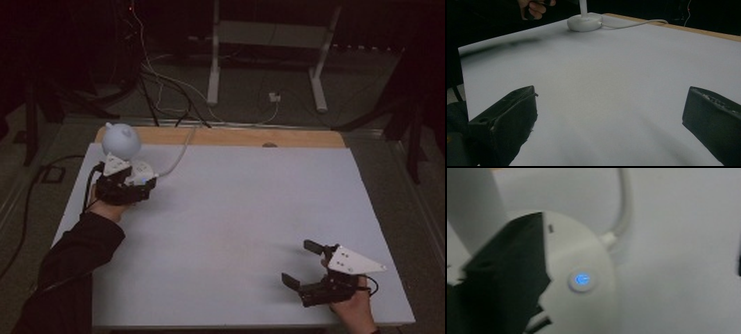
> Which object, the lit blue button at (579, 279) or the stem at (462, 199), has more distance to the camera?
the lit blue button
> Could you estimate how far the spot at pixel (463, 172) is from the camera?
9.9 centimeters
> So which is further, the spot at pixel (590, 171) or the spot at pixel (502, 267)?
the spot at pixel (590, 171)
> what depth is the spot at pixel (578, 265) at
17.4 centimeters
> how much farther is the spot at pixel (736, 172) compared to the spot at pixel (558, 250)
8.1 centimeters
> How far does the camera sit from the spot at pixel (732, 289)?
19.3 centimeters
